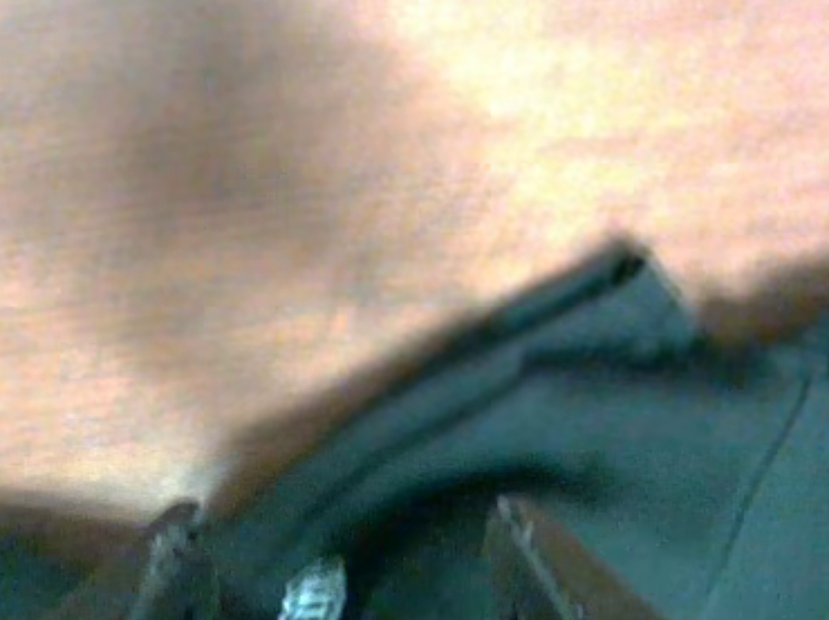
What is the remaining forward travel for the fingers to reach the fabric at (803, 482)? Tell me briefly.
94mm ahead.

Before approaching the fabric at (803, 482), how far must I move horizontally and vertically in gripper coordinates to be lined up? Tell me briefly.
Go 133mm to the right and 75mm down.

